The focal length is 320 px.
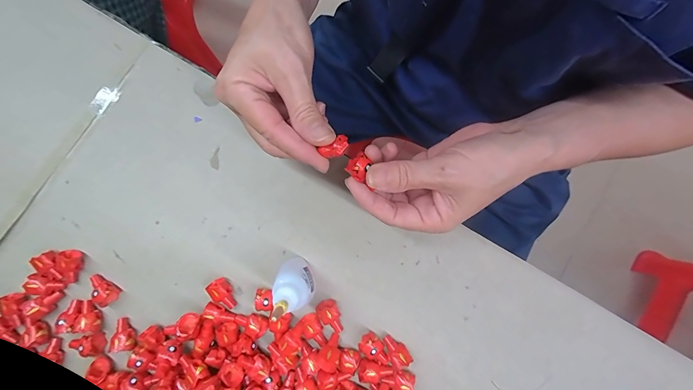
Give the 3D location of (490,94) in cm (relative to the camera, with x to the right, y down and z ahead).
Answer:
(13.9, -9.7, 30.9)

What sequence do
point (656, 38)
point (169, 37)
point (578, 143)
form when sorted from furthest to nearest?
point (169, 37)
point (578, 143)
point (656, 38)

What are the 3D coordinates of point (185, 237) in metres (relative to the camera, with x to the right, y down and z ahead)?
(-0.135, 0.035, 0.270)

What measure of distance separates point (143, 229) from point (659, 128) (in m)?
0.429

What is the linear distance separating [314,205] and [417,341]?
0.138 m

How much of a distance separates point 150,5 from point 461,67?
0.577 meters

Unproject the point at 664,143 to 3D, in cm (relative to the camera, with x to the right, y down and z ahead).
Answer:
(26.1, -4.3, 26.3)

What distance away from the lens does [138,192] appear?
27.6cm

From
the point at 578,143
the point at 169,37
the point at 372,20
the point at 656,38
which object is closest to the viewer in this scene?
the point at 656,38

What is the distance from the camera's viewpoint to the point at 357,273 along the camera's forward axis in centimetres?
26.2

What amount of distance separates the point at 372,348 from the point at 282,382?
75mm

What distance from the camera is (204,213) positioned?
27.3cm

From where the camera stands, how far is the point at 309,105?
0.204 metres

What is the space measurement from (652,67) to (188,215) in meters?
0.341

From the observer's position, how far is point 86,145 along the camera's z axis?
0.919 ft

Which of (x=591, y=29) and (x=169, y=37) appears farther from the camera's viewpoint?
(x=169, y=37)

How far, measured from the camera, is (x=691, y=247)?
160.5 centimetres

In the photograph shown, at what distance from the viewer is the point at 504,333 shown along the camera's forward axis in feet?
0.835

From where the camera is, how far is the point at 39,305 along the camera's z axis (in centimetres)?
25.4

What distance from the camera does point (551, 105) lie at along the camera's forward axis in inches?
9.98

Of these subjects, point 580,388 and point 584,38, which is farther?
point 580,388

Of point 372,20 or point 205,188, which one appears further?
point 372,20

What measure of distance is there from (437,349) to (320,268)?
113mm
